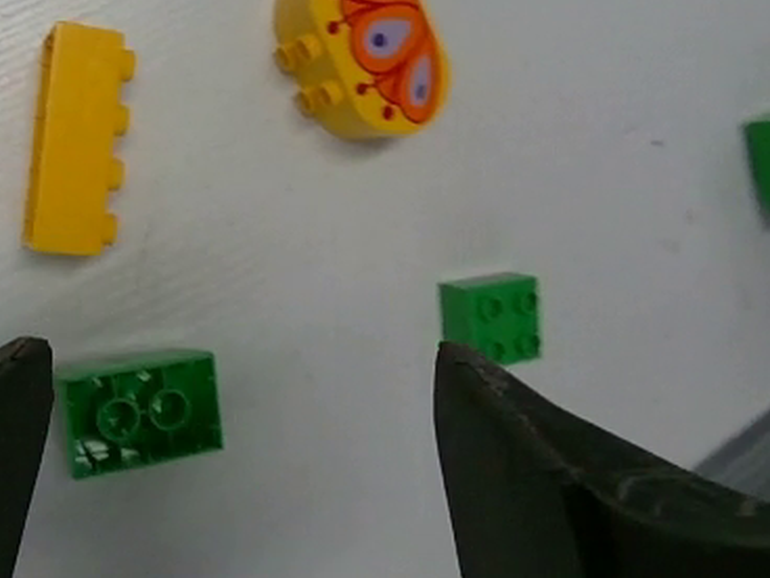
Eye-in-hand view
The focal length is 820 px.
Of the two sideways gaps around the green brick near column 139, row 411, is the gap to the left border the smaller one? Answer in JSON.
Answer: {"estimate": "yes"}
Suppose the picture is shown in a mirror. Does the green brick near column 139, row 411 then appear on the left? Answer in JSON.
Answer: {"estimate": "no"}
